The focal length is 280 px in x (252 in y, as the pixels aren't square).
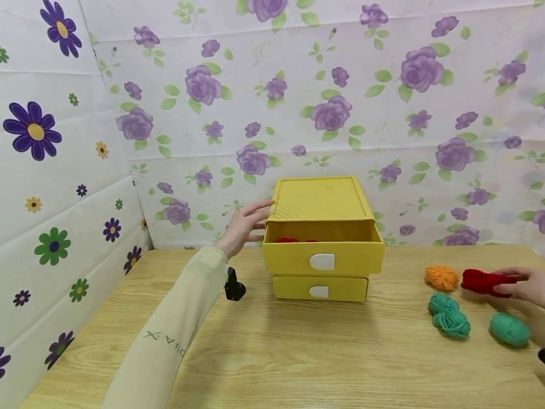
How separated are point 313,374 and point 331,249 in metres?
0.232

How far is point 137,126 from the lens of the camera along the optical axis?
2.097 feet

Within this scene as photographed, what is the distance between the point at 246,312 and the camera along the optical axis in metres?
0.578

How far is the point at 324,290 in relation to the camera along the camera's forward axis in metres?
0.564

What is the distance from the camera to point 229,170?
0.700 metres

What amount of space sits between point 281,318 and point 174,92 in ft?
1.918

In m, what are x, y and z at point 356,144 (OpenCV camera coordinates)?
(0.192, -0.154, 0.655)

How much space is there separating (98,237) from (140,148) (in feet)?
0.826

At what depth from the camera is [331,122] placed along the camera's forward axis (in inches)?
25.04

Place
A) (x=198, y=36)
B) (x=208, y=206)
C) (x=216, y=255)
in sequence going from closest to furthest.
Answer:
(x=216, y=255)
(x=198, y=36)
(x=208, y=206)

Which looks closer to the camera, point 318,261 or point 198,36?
point 318,261

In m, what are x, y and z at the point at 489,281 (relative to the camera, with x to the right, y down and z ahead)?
(0.413, 0.162, 0.557)

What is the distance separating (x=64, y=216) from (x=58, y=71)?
0.284 m

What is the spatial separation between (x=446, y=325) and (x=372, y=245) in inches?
8.98

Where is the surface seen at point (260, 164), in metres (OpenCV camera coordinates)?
(-0.030, -0.111, 0.694)

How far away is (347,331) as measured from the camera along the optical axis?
20.55 inches

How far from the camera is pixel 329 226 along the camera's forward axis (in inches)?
22.20

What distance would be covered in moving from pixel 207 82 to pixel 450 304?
687 millimetres

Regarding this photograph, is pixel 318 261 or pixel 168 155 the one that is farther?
pixel 168 155

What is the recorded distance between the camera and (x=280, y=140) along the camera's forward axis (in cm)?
66.6

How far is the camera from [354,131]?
0.645 meters

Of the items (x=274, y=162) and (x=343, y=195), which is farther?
(x=274, y=162)

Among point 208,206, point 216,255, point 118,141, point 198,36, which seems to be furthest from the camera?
point 208,206
